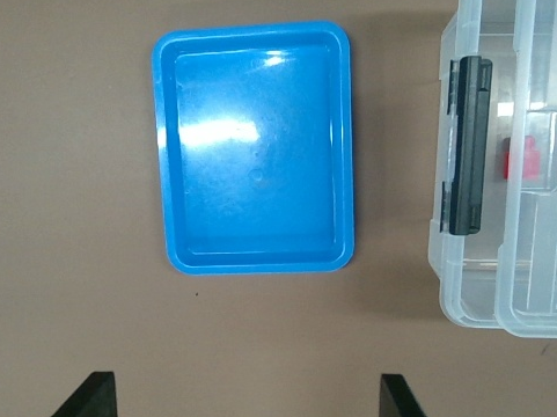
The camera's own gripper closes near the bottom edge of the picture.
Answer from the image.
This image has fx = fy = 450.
How much do the fingers need to go left or right to get in line with the box at (x=550, y=284)?
A. 30 cm right B. 30 cm left
=> A
Depth of the box at (x=550, y=284) from the viewer?
A. 22 cm B. 32 cm C. 15 cm D. 48 cm
=> D
